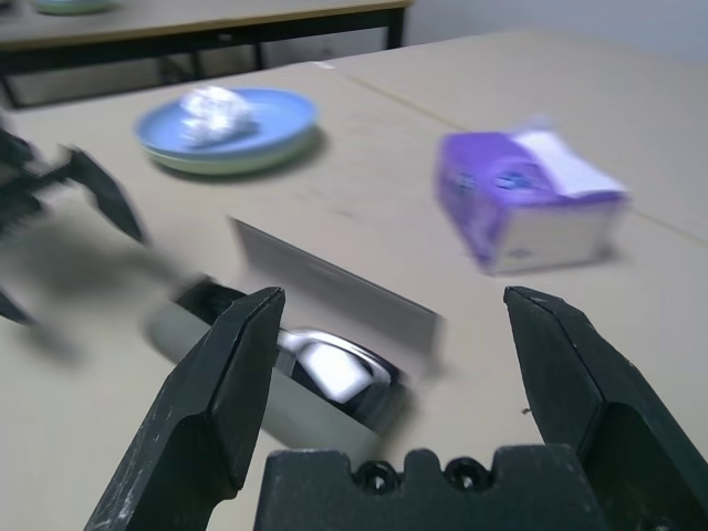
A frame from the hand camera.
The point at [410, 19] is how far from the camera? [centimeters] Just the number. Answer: 174
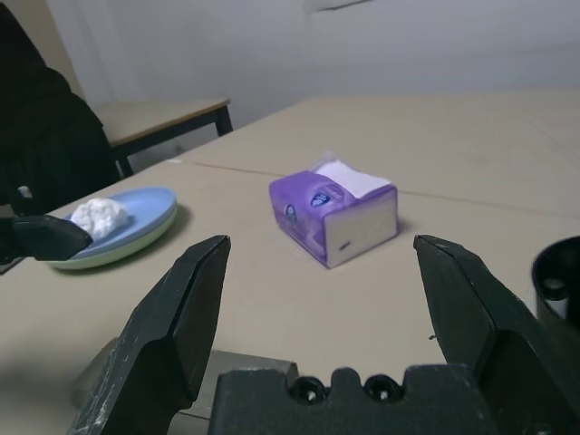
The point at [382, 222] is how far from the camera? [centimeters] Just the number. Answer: 37
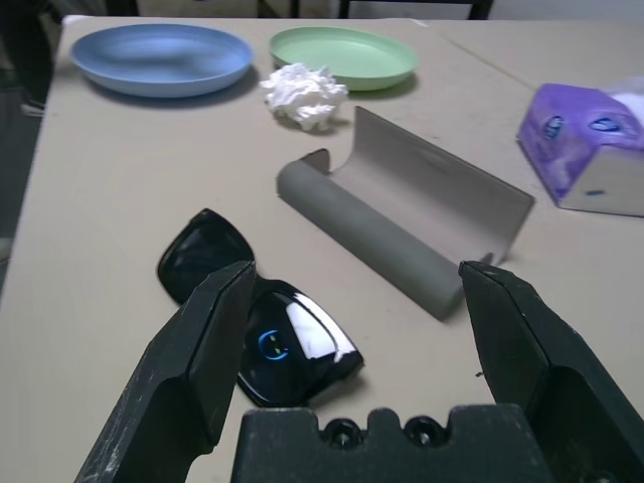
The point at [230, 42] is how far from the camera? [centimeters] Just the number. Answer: 50
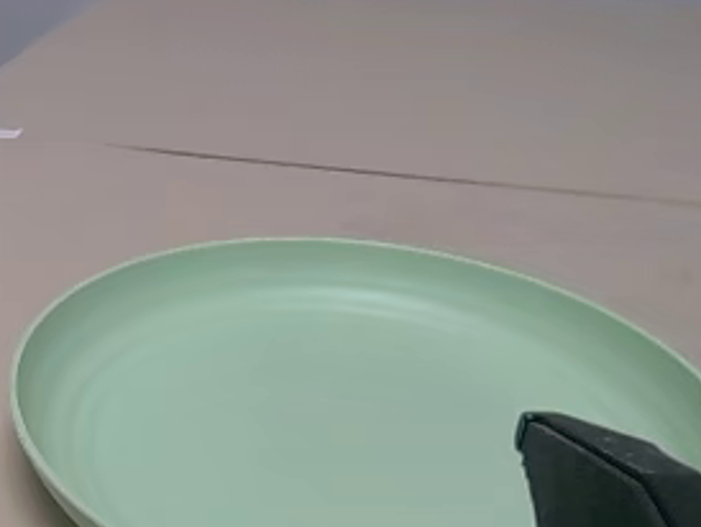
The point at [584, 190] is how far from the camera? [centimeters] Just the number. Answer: 51
